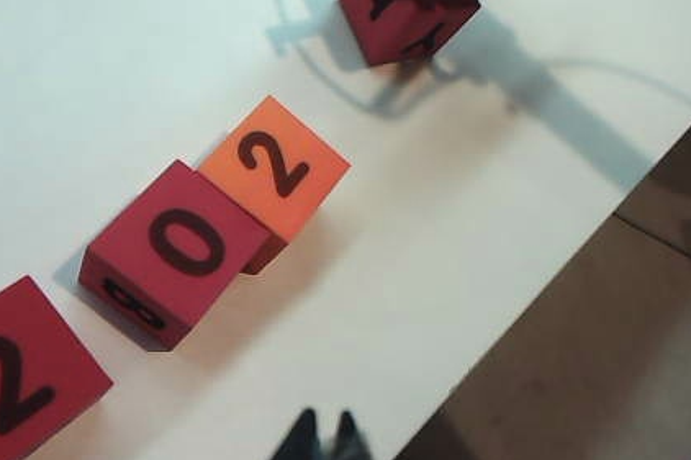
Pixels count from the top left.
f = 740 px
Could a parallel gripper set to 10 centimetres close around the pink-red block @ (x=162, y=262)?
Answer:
yes
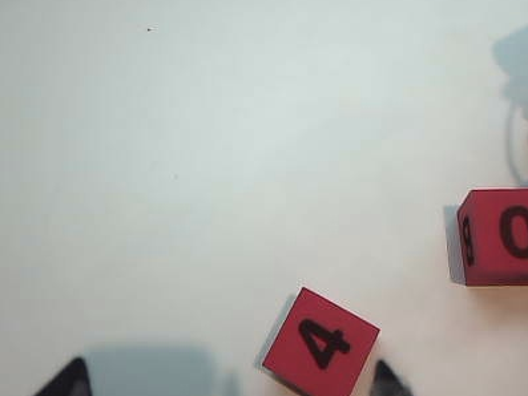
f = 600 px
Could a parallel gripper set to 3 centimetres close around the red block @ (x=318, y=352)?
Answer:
no
